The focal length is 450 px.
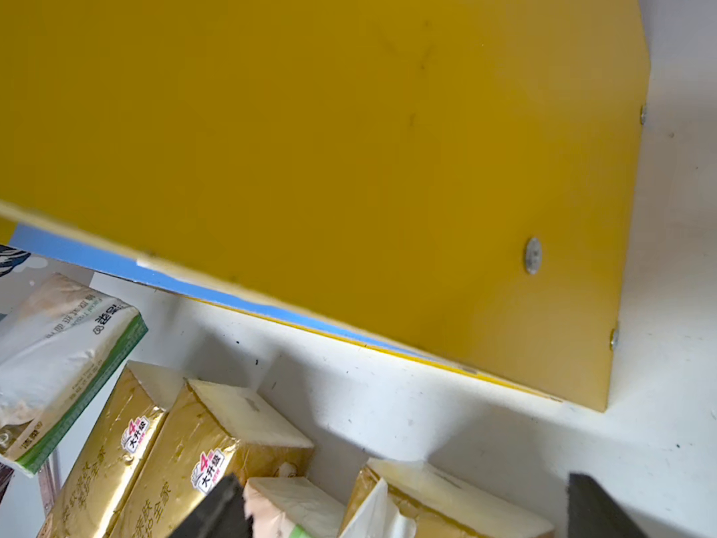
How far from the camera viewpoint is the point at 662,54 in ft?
0.828

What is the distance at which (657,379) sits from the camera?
0.215 metres

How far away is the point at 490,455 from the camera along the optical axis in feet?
0.845

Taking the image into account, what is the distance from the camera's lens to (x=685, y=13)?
25.0cm

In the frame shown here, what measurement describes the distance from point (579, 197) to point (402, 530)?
148 millimetres

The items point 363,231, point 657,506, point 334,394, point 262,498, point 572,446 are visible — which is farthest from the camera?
point 334,394

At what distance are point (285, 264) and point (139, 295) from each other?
56.0 centimetres

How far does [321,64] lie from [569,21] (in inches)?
4.61

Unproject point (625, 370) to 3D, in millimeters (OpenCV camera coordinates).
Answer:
(139, 49, 224)

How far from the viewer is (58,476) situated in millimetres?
558

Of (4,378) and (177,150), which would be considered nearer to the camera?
(177,150)

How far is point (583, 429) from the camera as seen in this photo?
23.0 centimetres

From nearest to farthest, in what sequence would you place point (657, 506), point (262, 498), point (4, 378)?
1. point (657, 506)
2. point (262, 498)
3. point (4, 378)

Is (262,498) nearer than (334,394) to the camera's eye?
Yes

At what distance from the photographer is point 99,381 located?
39.3 cm

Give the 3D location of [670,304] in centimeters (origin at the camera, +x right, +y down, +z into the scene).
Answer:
(16.1, 1.7, 21.8)

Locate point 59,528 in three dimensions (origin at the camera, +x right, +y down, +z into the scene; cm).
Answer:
(-22.5, 18.3, 37.8)

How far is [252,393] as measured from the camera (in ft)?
1.245

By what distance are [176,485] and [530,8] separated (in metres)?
0.317

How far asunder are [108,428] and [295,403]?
0.485 ft

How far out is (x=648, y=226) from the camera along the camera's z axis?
23.4 cm

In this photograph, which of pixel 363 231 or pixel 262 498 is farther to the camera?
pixel 262 498

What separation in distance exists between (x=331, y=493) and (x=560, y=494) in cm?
15.4
